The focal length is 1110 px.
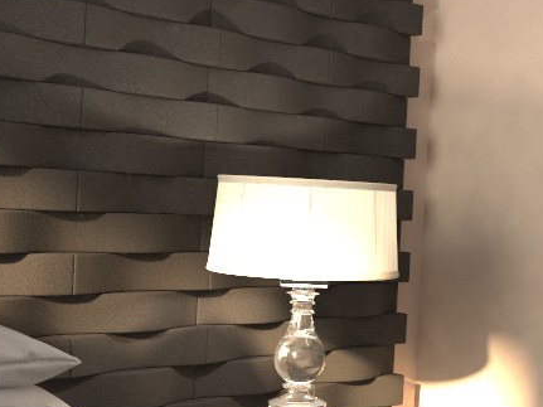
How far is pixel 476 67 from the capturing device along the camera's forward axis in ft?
11.8

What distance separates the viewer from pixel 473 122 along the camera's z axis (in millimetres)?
3587

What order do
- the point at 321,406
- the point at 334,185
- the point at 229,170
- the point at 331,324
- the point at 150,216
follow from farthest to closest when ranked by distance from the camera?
1. the point at 331,324
2. the point at 229,170
3. the point at 150,216
4. the point at 321,406
5. the point at 334,185

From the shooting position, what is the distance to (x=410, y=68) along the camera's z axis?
139 inches

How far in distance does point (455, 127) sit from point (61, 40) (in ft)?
4.63

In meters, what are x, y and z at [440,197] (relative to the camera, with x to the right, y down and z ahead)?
(0.56, -0.02, 3.69)

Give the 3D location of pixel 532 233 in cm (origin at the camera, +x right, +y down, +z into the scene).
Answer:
(81, 9, 339)

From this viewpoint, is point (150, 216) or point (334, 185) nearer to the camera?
point (334, 185)

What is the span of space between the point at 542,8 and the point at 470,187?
624 millimetres

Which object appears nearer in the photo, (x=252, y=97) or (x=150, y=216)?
(x=150, y=216)

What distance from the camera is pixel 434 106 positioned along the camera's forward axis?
3.72 m

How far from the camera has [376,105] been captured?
11.2 ft

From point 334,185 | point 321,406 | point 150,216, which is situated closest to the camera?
point 334,185

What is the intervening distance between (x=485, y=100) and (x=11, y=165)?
1.56 meters

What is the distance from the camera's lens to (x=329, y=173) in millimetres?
3363

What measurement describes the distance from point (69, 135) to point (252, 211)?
1.72 feet

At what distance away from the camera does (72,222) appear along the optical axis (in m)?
2.82

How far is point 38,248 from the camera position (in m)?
2.75

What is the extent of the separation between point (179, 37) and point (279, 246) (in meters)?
0.73

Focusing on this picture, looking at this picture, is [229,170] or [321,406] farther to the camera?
[229,170]

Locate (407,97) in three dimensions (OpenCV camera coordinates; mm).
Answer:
(437, -344, 3582)

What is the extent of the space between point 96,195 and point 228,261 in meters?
0.41

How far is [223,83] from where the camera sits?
309cm
